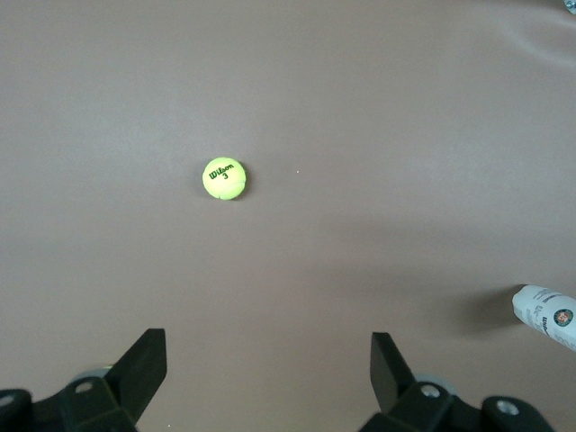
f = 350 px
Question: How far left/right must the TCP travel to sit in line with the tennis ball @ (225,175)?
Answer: Around 92 mm to the left.

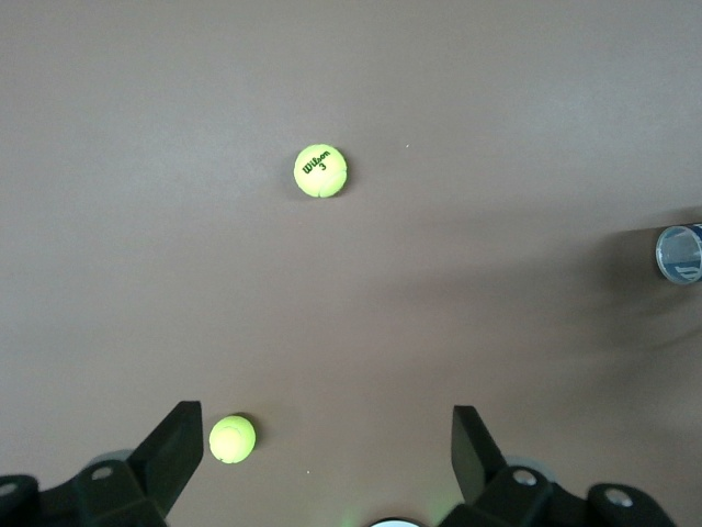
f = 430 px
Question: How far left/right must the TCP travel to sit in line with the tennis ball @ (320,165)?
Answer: Around 32 mm to the left.

